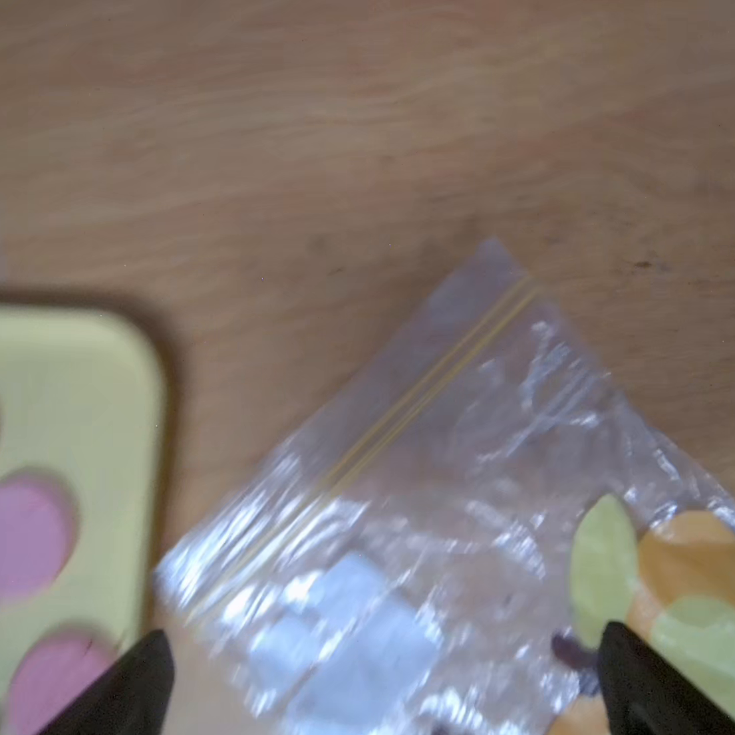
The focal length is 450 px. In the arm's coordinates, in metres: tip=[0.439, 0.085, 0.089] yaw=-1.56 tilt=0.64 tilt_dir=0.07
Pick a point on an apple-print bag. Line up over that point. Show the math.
Apple-print bag: at (477, 513)
Where the gripper would land: (386, 577)
Gap right in the image ≈ 0.034 m
Gap up in the image ≈ 0.022 m
Image right, in the arm's axes = (cos(yaw), sin(yaw)) = (cos(-1.56), sin(-1.56)) = (0.011, -1.000)
Image up, in the arm's axes = (-sin(yaw), cos(yaw)) = (1.000, 0.011)
Move = gap right × image right + gap up × image up = 0.034 × (0.011, -1.000) + 0.022 × (1.000, 0.011) = (0.022, -0.034) m
Target = tip + move = (0.439, 0.085) + (0.022, -0.034) = (0.461, 0.051) m
Length of the move = √(0.022² + (-0.034)²) = 0.040 m
Lined up before the move (within 0.02 m)? 0.040 ≥ 0.02, so no
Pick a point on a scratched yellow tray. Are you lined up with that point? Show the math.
Scratched yellow tray: at (86, 361)
Where the gripper would land: (386, 577)
Gap right in the image ≈ -0.124 m
Gap up in the image ≈ 0.077 m
Image right, in the arm's axes = (cos(yaw), sin(yaw)) = (cos(-1.56), sin(-1.56)) = (0.011, -1.000)
Image up, in the arm's axes = (-sin(yaw), cos(yaw)) = (1.000, 0.011)
Move = gap right × image right + gap up × image up = -0.124 × (0.011, -1.000) + 0.077 × (1.000, 0.011) = (0.076, 0.125) m
Target = tip + move = (0.439, 0.085) + (0.076, 0.125) = (0.515, 0.210) m
Length of the move = √(0.076² + 0.125²) = 0.146 m
Lined up (within 0.02 m)? 0.146 ≥ 0.02, so no
